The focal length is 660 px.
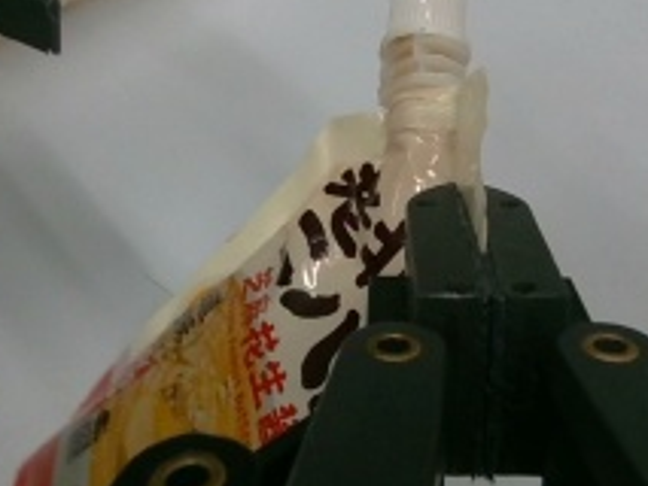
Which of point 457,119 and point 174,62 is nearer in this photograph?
point 457,119

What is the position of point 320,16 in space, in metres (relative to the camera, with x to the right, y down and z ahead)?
(-0.001, -0.098, 0.282)

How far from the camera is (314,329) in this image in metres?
0.112

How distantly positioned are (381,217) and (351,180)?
1.4 centimetres

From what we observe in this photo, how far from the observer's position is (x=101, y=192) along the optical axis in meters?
0.247

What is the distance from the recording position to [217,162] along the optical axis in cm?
24.9

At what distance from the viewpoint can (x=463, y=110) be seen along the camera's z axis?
122 millimetres

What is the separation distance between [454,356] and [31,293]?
0.186m

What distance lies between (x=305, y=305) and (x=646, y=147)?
174 millimetres

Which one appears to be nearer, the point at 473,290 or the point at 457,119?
the point at 473,290

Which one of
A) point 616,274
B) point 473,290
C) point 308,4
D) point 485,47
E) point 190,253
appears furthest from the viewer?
point 308,4

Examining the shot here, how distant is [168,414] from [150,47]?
0.653ft

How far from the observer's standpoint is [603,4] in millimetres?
271

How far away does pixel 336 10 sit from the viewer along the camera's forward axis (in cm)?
28.4

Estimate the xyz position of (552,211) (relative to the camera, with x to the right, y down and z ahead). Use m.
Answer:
(0.080, -0.011, 0.223)

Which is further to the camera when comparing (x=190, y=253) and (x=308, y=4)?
(x=308, y=4)

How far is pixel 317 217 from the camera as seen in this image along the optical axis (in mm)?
132

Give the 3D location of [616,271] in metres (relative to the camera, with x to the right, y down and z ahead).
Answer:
(0.096, 0.010, 0.209)

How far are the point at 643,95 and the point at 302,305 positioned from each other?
0.193 metres

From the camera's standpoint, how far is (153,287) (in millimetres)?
226

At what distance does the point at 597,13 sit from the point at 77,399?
0.247 meters

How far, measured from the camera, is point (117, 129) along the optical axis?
0.858ft

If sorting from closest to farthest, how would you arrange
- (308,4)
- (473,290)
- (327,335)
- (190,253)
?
(473,290)
(327,335)
(190,253)
(308,4)
